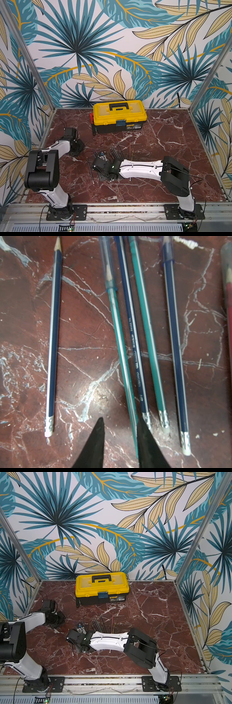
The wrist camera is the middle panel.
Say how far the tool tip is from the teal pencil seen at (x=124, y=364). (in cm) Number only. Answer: 4.6
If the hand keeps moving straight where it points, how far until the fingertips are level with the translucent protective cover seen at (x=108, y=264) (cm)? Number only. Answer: 7.5
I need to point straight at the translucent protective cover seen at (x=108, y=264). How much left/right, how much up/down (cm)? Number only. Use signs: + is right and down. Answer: [-1.2, -10.0]
